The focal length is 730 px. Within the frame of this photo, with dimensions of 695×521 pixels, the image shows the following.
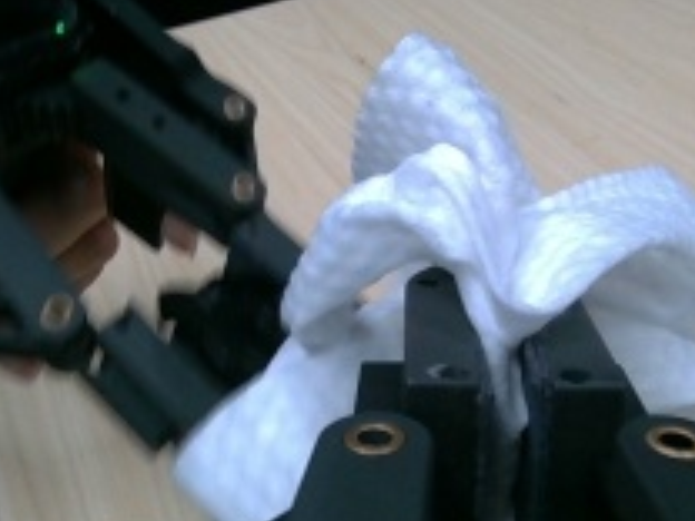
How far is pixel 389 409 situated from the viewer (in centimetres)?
8.1

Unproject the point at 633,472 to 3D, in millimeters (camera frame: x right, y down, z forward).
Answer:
(26, 19, 63)

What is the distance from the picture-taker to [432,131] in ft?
0.345

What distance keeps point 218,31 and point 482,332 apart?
49.2 centimetres

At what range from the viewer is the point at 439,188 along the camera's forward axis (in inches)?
3.59

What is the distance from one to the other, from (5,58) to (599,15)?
1.518 feet

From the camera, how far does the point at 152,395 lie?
0.132 meters

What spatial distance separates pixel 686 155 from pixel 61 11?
33.3cm

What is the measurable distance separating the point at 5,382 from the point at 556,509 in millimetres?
286

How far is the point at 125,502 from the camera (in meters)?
0.264

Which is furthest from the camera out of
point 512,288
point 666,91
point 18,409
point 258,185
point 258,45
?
point 258,45

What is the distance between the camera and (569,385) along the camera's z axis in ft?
0.238

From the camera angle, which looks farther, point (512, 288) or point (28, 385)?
point (28, 385)

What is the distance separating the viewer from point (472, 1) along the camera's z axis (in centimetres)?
54.6

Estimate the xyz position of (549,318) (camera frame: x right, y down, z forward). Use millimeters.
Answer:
(24, 7, 85)

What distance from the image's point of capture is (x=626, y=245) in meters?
0.088

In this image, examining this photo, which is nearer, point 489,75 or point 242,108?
point 242,108

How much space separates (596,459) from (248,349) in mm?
95

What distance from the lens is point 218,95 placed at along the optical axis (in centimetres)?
17.0

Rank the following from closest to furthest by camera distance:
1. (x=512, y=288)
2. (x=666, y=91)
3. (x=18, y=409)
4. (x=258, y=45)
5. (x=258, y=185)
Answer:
(x=512, y=288) → (x=258, y=185) → (x=18, y=409) → (x=666, y=91) → (x=258, y=45)

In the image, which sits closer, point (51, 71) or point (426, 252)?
point (426, 252)

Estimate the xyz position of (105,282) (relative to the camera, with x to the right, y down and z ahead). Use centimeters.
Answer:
(-11.2, 1.0, 34.9)
